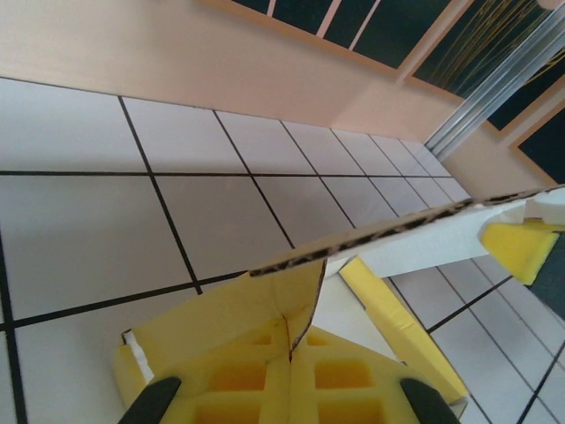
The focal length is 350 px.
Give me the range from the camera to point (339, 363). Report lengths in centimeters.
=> 7.1 centimeters
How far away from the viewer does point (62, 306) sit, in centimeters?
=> 18.2 centimeters
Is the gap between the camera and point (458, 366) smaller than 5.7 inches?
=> No
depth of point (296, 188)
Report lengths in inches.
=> 14.5 inches
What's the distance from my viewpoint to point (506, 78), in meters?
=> 0.622 meters
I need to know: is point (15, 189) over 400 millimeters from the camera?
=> No
